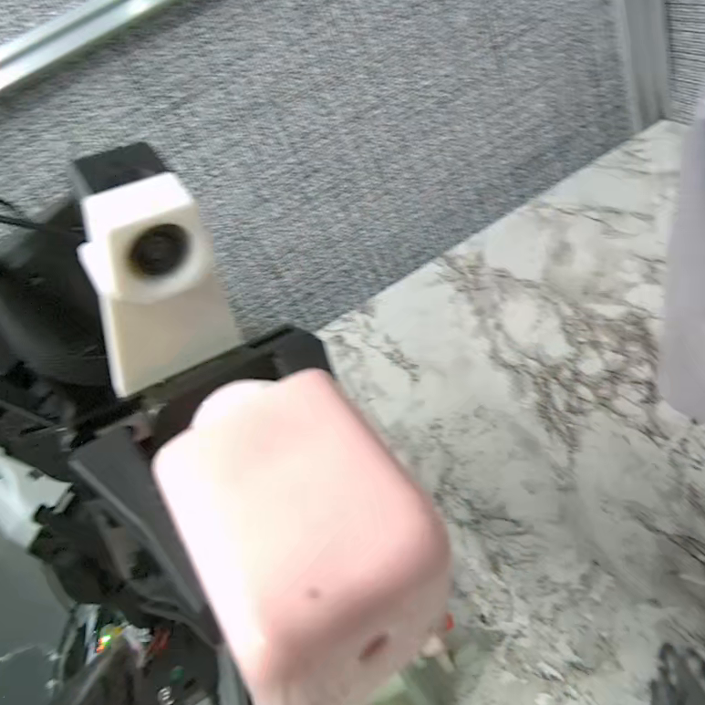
width of the pink bottle-shaped pencil sharpener? Roughly is fine. Don't use digits. -> fifty-one millimetres
